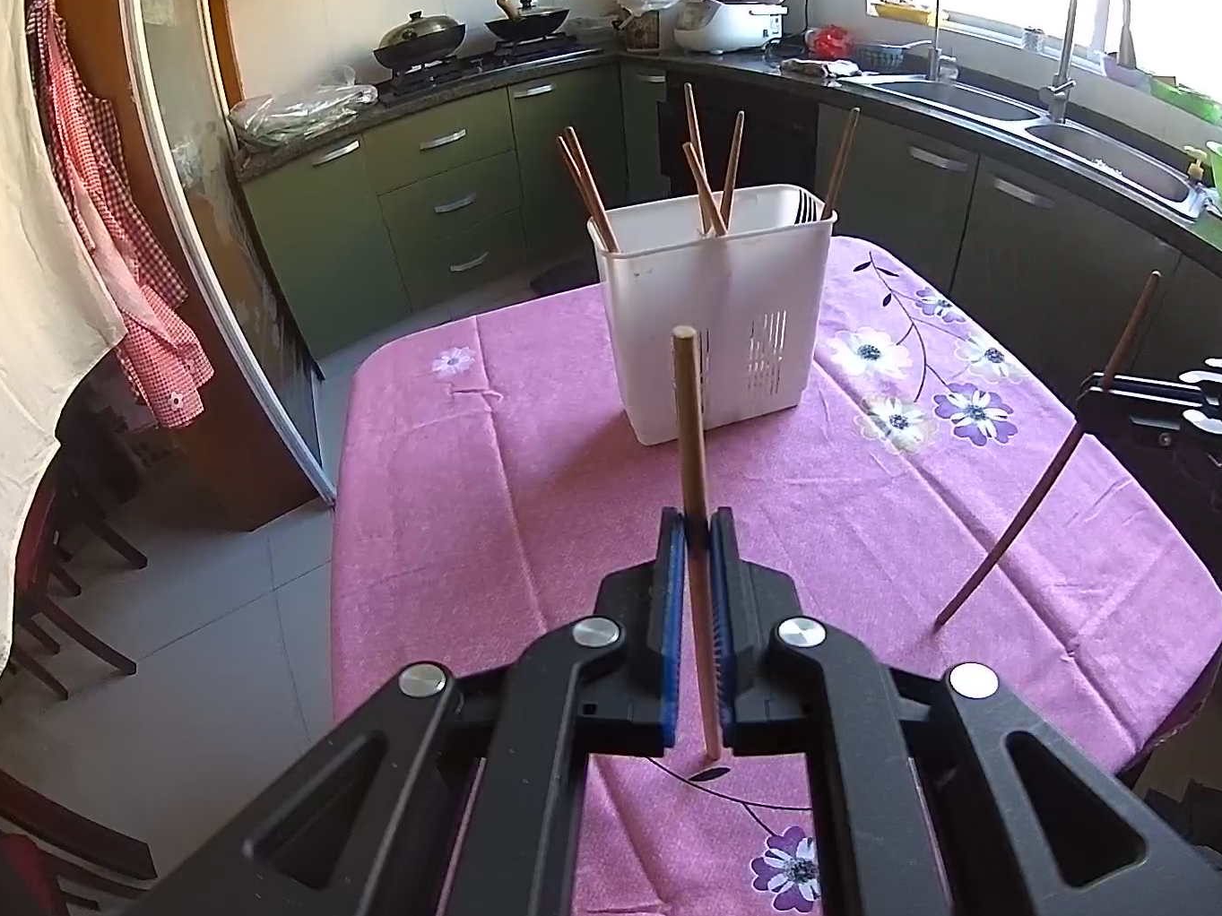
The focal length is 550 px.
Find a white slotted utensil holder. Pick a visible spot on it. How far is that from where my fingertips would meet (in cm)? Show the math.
Where the fingertips would meet: pixel (691, 535), depth: about 13.1 cm
White slotted utensil holder: pixel (716, 315), depth: about 33.0 cm
Ahead = object depth - fingertip depth = 33.0 - 13.1 = 19.9 cm
Right of the fingertips: about 1.5 cm
Down from the fingertips: about -8.1 cm
Distance = sqrt(ahead^2 + right^2 + down^2) = sqrt(19.9^2 + 1.5^2 + (-8.1)^2) = 21.5 cm
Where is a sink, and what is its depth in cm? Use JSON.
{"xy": [967, 95], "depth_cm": 112.1}
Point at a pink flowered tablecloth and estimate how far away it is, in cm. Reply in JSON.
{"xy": [519, 485], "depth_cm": 36.9}
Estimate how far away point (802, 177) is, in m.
1.203
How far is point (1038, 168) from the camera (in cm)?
72.5
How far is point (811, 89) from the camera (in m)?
1.051
